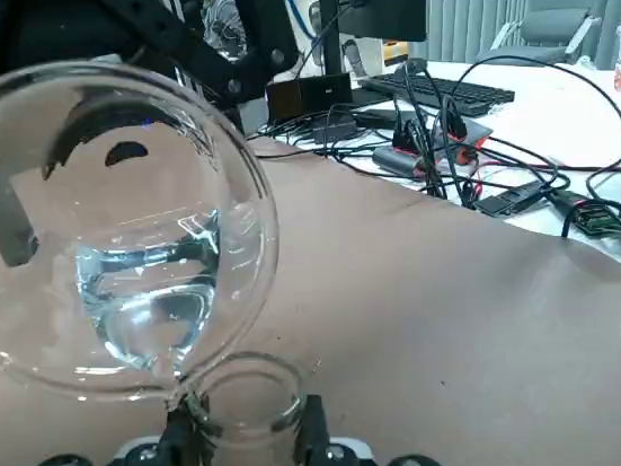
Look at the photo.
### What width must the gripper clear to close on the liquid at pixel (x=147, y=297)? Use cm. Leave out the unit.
4.9

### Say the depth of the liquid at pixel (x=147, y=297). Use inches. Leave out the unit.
6.6

